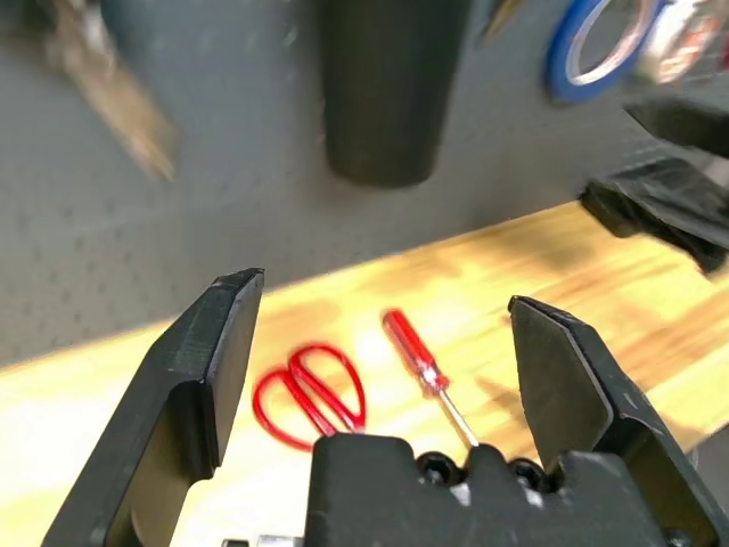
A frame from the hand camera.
the spot at (375, 88) depth estimate - 19 centimetres.
viewer distance to the spot at (542, 263) - 46 centimetres.
distance camera to the spot at (30, 231) - 26 centimetres.
the spot at (526, 271) camera distance - 45 centimetres.
